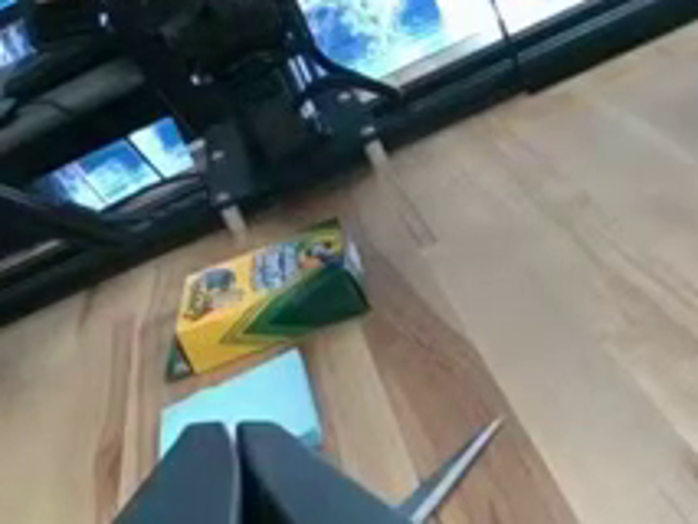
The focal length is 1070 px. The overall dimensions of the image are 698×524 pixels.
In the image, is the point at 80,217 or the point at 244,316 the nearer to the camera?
the point at 244,316

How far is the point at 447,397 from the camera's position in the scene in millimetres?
461

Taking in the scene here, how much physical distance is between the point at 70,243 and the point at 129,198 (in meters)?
0.06

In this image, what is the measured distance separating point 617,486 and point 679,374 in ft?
0.20

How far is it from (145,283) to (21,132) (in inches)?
18.07

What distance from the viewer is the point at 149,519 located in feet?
0.26

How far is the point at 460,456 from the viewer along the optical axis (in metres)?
0.42

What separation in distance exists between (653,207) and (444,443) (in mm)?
181

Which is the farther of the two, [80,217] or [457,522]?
[80,217]

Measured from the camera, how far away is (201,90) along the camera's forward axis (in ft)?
2.40

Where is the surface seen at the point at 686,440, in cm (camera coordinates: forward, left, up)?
(38.4, -11.1, -6.1)

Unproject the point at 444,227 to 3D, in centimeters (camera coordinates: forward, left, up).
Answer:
(61.1, -4.9, 1.9)

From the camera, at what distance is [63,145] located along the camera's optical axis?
1108 mm

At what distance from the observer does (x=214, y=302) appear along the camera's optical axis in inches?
22.72

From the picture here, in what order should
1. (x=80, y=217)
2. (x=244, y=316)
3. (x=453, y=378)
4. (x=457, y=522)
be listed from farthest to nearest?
1. (x=80, y=217)
2. (x=244, y=316)
3. (x=453, y=378)
4. (x=457, y=522)

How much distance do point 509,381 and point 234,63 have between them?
0.36 meters

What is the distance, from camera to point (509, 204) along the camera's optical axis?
0.61 metres

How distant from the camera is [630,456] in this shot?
38.7 cm

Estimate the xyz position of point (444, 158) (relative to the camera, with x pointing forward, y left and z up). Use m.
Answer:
(0.708, -0.057, 0.066)

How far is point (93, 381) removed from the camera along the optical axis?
24.03 inches

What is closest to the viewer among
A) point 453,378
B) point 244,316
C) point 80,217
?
point 453,378

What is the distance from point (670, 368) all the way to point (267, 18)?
39.3 centimetres

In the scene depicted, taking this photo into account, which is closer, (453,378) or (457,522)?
(457,522)
